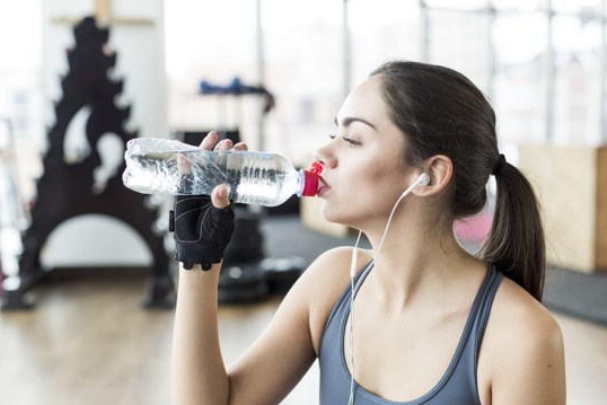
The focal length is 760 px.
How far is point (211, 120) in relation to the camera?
7665mm

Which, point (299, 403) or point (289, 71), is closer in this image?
point (299, 403)

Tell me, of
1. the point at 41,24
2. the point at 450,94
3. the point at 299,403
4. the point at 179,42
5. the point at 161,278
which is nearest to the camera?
the point at 450,94

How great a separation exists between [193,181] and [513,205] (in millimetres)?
496

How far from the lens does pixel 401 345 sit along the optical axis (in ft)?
3.77

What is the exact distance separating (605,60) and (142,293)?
20.0ft

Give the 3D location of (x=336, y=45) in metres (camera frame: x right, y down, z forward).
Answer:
(0.32, -1.49, 7.24)

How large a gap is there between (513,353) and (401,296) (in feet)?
0.78

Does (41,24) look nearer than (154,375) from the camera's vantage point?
No

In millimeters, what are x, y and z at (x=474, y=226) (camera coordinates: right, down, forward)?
(317, 44, 1408)

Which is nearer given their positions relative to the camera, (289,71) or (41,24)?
(41,24)

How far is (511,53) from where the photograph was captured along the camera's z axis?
7.69m

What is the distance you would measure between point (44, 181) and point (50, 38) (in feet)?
3.31

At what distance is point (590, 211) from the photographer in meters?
4.37

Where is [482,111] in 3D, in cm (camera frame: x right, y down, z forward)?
(27, -14, 114)

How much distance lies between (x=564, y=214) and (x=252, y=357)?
3744 millimetres

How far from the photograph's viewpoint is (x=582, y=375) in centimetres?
263

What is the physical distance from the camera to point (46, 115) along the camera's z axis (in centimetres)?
443

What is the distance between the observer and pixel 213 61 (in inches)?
273

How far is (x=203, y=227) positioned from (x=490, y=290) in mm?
428

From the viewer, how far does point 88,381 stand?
262cm

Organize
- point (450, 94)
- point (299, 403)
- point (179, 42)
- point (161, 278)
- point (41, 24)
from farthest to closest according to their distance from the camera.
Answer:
point (179, 42), point (41, 24), point (161, 278), point (299, 403), point (450, 94)

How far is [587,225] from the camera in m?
4.42
